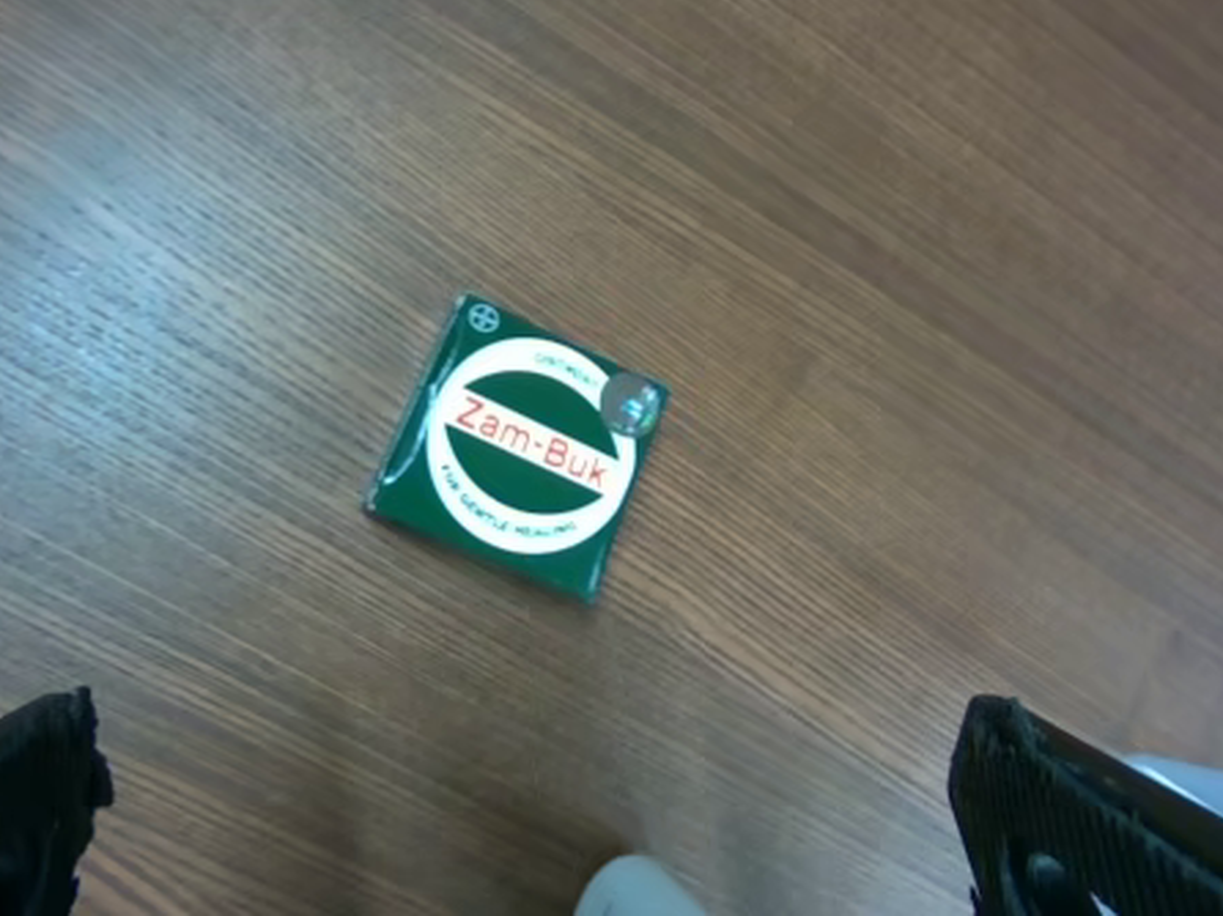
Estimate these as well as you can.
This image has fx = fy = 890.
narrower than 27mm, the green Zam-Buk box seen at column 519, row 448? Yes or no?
no
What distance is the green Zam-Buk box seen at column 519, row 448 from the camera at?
229mm
